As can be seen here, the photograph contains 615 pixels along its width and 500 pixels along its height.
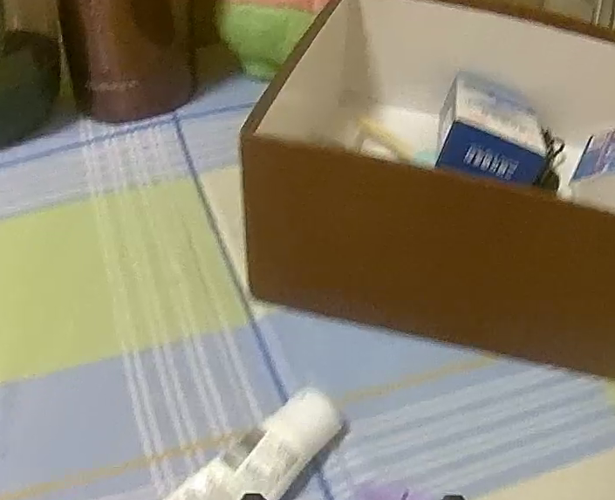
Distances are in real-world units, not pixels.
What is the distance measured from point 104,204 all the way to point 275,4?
0.672 feet

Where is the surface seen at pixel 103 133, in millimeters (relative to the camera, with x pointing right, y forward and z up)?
(-165, 508, 97)

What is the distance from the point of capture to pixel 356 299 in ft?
1.167

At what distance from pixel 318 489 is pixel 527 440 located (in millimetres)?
113

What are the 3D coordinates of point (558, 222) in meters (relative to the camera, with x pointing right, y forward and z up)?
(0.113, 0.281, 0.015)

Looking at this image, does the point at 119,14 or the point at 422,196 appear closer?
the point at 422,196

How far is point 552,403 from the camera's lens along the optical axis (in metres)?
0.334

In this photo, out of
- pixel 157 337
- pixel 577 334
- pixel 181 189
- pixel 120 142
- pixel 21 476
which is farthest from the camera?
pixel 120 142

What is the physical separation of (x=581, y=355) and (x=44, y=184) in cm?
38.3

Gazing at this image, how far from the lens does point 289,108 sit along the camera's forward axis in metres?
0.373

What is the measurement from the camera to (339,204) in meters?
0.313

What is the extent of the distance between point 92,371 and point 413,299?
0.588ft

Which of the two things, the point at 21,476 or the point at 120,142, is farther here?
the point at 120,142

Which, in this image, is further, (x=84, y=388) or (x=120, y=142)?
(x=120, y=142)

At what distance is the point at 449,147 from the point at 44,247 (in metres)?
0.271

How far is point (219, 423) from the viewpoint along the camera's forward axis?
1.057 feet

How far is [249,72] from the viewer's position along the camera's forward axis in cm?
56.4

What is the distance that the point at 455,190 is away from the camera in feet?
0.942

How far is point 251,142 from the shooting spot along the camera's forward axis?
11.90 inches

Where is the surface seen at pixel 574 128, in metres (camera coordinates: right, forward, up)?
(0.216, 0.500, 0.105)

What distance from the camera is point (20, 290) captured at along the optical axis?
38.2 centimetres

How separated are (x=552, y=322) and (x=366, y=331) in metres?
0.105

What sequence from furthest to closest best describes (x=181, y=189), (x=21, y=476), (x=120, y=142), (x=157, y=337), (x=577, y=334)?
(x=120, y=142) > (x=181, y=189) > (x=157, y=337) > (x=577, y=334) > (x=21, y=476)
